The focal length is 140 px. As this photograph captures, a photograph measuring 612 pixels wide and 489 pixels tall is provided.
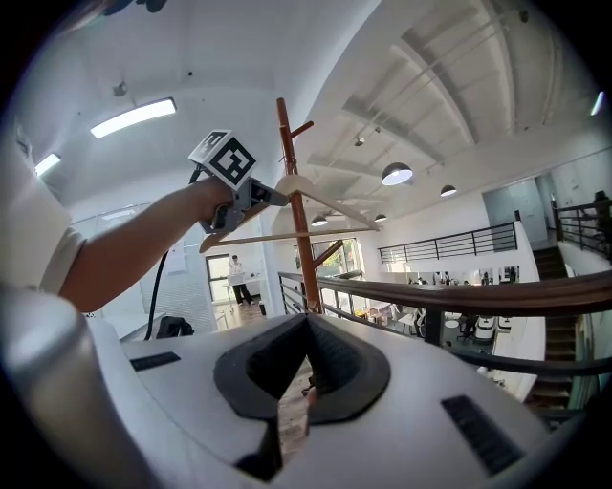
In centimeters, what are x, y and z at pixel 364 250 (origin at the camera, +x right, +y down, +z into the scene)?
(293.8, 60.8, 710.1)

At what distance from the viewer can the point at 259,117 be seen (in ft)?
7.162

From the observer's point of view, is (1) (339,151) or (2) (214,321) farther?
(1) (339,151)

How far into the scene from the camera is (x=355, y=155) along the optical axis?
3.636m

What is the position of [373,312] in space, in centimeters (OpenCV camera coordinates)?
(310.8, 349.1, 604.2)

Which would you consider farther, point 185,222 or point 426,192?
point 426,192

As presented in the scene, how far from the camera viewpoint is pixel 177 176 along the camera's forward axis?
7.140 ft

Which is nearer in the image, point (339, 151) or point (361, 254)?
point (339, 151)

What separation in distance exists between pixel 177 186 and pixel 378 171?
5.635m

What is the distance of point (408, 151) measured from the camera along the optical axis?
3535mm

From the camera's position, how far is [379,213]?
20.292 ft

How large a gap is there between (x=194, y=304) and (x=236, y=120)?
134.46 inches

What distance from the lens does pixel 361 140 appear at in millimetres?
2542

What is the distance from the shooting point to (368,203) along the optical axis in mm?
6092

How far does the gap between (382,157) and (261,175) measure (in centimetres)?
362.2

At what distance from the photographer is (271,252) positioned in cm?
250.8

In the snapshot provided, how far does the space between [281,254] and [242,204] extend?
552.5cm
